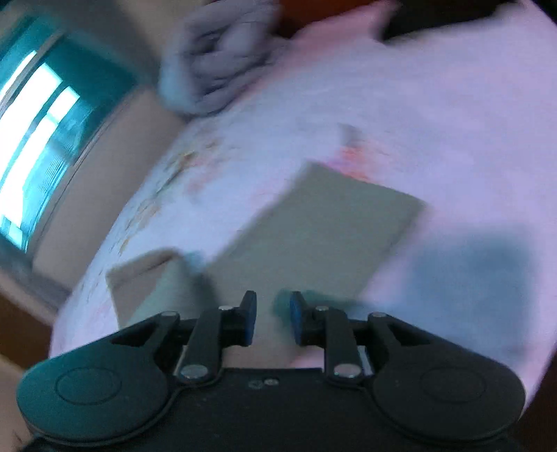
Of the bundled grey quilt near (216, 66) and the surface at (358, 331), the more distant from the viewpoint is the bundled grey quilt near (216, 66).
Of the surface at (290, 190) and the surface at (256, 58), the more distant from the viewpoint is the surface at (256, 58).
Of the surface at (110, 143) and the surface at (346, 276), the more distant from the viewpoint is the surface at (110, 143).
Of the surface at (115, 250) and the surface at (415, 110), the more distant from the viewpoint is the surface at (115, 250).
